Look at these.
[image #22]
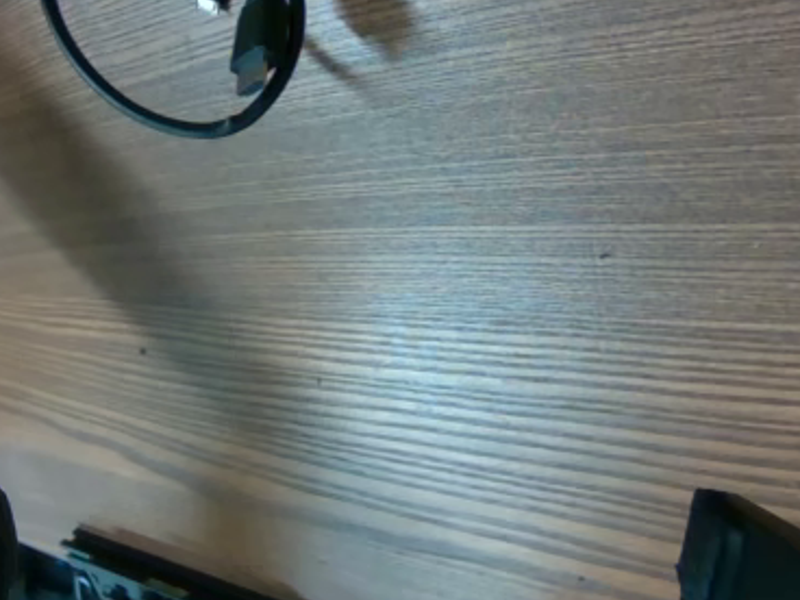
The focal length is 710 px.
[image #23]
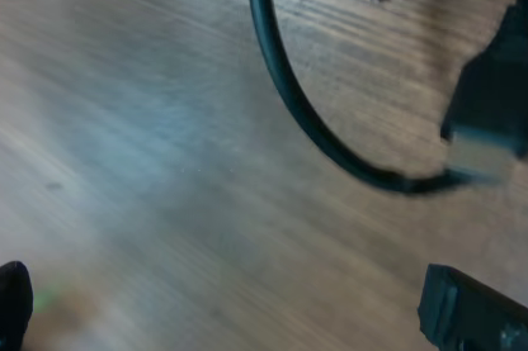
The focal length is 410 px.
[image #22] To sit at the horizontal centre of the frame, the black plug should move right.
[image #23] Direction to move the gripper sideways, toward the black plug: right.
